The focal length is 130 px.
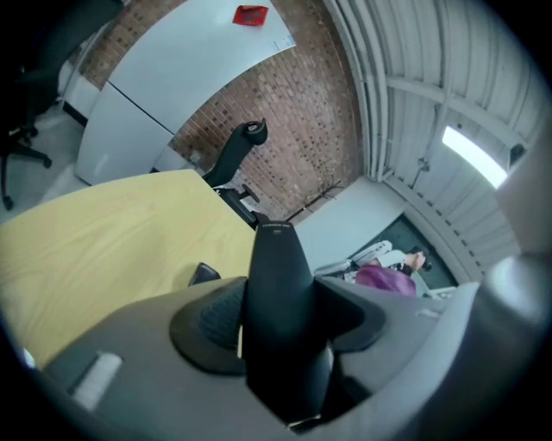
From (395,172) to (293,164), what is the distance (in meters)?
2.083

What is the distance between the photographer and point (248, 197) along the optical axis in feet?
5.905

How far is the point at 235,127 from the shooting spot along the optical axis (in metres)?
1.078

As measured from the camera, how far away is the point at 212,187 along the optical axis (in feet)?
2.786

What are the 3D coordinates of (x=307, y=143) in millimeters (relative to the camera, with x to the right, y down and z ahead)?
(377, -928, 1510)

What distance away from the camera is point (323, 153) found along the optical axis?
1.727 meters

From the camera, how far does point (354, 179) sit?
8.303 feet

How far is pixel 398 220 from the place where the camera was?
207.6 cm

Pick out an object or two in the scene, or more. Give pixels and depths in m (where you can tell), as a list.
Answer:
- handset [274, 284]: 0.086 m
- table [103, 241]

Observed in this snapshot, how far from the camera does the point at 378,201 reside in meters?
2.185

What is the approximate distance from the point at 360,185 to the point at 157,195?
308.4 cm

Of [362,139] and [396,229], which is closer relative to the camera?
[362,139]

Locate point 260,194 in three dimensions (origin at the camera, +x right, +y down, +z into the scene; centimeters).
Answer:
(-24.2, -31.9, 184.7)

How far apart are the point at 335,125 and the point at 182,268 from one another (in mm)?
2021

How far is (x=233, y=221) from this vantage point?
0.474m

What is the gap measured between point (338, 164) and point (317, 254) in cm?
170.6

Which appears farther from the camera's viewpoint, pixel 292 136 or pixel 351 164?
pixel 351 164

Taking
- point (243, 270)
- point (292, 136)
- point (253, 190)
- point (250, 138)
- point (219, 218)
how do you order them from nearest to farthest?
point (243, 270) → point (219, 218) → point (250, 138) → point (292, 136) → point (253, 190)
